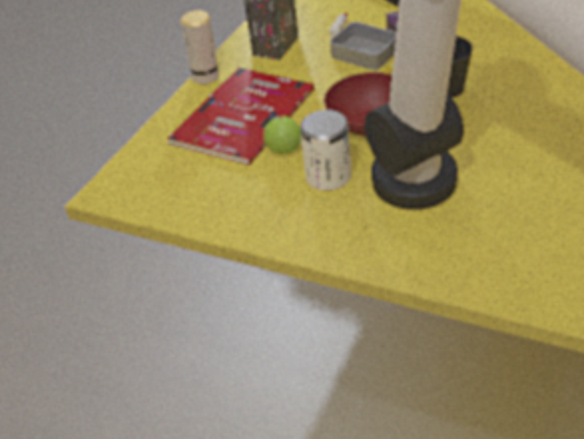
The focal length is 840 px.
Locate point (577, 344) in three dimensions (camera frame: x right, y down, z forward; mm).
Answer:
(374, 164, 1103)

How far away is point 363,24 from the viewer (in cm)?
166.3

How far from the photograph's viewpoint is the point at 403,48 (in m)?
1.122

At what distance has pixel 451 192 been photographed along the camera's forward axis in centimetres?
130.1

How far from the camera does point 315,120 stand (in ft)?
4.297

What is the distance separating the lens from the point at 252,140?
1.448 metres

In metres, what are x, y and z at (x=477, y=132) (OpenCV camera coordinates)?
(0.319, -0.148, 1.425)

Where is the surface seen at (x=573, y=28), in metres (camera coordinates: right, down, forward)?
(0.325, -0.219, 0.933)

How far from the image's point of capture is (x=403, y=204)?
1.291m

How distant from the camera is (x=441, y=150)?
4.126 feet

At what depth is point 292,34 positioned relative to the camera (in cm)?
167.3

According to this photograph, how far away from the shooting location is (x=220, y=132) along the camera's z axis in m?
1.474
